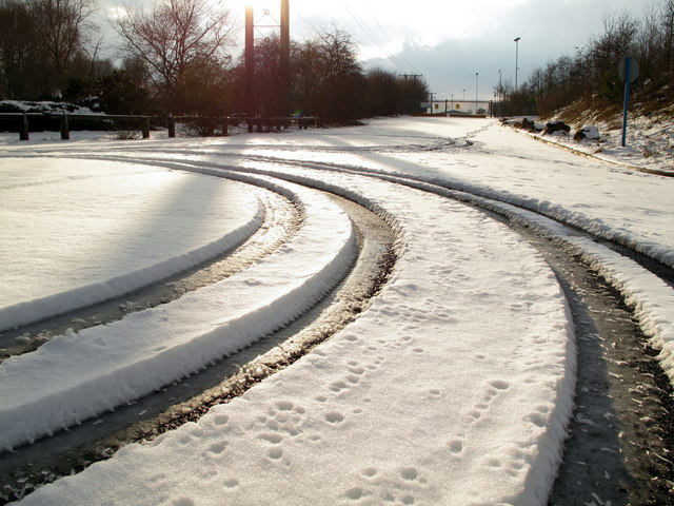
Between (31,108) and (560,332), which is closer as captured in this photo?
(560,332)

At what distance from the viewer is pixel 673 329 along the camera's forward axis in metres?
2.69

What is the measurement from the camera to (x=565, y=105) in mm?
35625

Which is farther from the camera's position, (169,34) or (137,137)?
(169,34)

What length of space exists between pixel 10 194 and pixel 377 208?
4.07m

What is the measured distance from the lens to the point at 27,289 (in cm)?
293

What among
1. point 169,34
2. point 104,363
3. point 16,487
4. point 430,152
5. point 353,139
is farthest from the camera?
point 169,34

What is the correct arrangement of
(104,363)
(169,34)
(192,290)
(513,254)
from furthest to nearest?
(169,34), (513,254), (192,290), (104,363)

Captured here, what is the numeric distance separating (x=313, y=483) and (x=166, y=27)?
36.1 meters

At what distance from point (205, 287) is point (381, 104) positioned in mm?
48618

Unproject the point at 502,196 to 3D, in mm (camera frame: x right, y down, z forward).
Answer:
(2136, -726, 6742)

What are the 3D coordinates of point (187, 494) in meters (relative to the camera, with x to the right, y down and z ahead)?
(-0.43, 0.69, 1.49)

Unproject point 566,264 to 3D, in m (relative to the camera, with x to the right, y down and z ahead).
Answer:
(1.78, 0.09, 4.06)

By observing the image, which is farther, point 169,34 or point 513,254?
point 169,34

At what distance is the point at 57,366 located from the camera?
220 centimetres

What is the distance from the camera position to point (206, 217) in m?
5.00

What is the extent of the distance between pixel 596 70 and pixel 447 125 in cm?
866

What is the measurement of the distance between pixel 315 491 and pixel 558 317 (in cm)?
187

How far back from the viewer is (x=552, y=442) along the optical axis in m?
1.82

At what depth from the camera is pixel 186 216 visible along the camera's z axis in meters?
5.01

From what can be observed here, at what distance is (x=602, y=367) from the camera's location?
2.44 m

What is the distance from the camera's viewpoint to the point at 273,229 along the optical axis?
4.86 meters

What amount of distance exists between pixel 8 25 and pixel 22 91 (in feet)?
11.8
